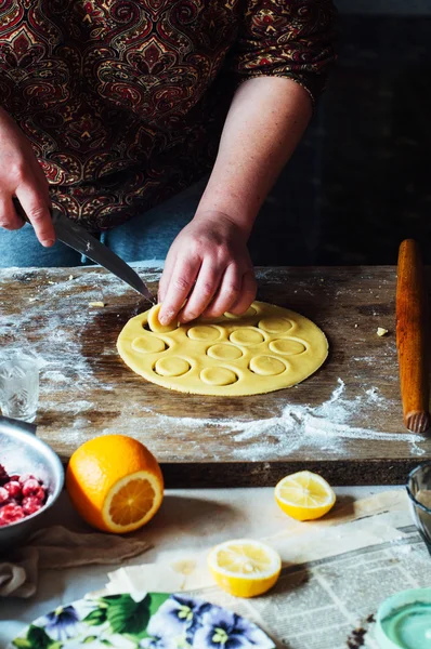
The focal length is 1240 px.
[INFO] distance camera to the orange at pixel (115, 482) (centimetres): 101.7
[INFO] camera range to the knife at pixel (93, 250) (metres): 1.352
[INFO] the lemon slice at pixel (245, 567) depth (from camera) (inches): 38.6
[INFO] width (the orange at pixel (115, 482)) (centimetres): 7.7
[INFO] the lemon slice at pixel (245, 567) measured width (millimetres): 57
